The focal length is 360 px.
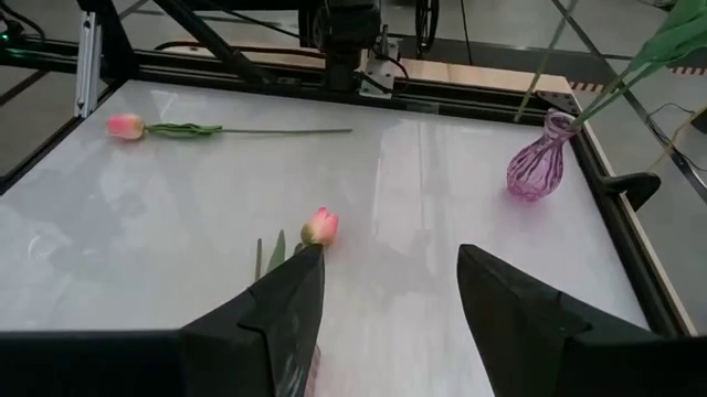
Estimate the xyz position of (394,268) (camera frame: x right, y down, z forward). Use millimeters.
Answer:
(39, 72, 382)

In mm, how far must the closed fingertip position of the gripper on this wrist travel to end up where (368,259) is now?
282

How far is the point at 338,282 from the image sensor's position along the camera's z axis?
1.201ft

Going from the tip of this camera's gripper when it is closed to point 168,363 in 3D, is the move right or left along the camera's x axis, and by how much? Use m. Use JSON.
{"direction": "left", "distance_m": 0.029}

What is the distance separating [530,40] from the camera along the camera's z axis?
291.3 centimetres

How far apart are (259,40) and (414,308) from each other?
60.4 cm

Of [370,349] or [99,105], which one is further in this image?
[99,105]

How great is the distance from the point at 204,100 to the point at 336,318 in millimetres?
421

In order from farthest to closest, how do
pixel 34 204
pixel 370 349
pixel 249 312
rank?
pixel 34 204, pixel 370 349, pixel 249 312

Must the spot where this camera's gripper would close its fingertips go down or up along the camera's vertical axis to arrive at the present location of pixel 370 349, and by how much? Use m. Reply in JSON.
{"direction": "down", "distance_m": 0.115}

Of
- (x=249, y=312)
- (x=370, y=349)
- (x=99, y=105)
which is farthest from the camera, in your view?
(x=99, y=105)

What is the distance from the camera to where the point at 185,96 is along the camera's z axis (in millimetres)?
576

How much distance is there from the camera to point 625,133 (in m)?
2.166

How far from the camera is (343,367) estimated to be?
311 mm

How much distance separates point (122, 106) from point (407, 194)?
45.8 centimetres

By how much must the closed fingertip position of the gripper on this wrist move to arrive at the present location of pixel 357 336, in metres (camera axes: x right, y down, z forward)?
(-0.011, 0.107, 0.221)

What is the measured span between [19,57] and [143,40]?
0.191m

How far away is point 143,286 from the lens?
0.350m

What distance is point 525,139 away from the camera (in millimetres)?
549

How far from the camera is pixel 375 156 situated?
503 millimetres

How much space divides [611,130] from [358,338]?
98.30 inches

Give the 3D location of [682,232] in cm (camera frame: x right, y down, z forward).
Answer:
(149.2, 14.1, 162.9)

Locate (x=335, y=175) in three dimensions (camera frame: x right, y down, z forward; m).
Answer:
(-0.030, -0.034, 0.472)

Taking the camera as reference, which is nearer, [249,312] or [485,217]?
[249,312]

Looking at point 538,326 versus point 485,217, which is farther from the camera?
point 485,217

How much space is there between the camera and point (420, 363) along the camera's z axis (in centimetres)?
31.7

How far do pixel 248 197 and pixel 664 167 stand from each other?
93.21 inches
